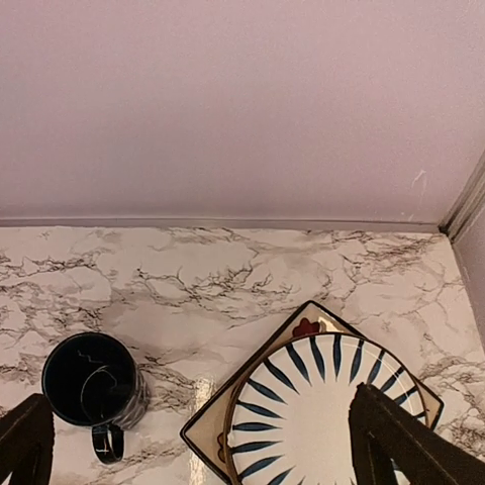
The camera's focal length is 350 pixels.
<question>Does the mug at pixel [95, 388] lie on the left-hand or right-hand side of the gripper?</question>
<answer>My answer: left.</answer>
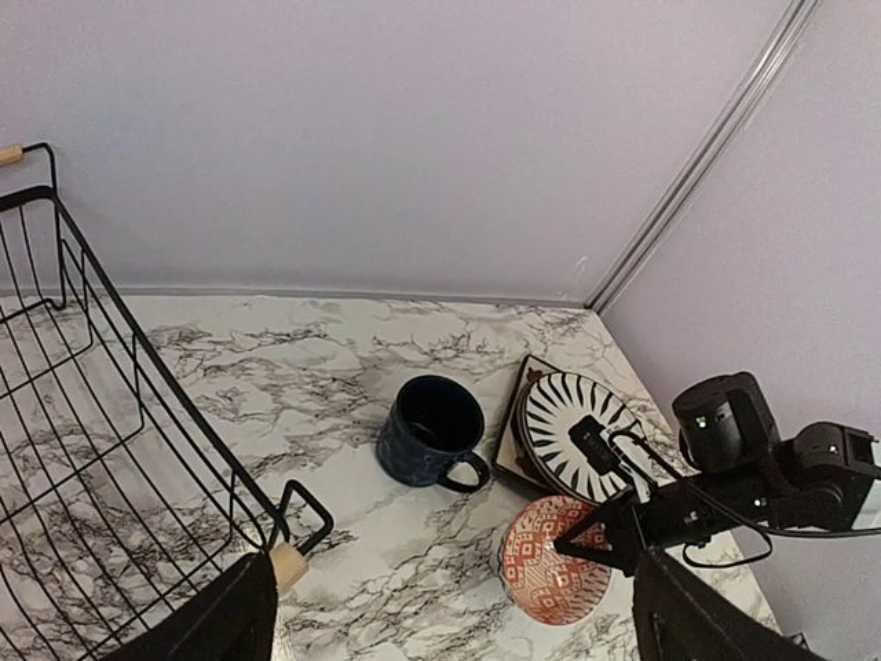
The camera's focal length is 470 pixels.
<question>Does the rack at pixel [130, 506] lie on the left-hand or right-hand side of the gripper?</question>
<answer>My answer: left.</answer>
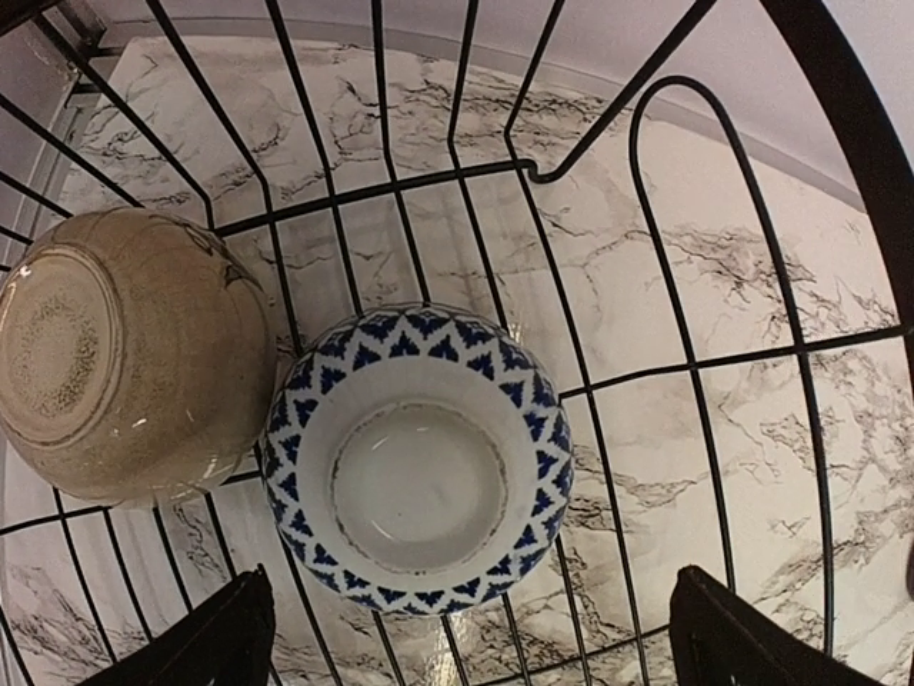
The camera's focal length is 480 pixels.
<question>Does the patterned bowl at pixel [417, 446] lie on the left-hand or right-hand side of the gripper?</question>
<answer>My answer: left.</answer>
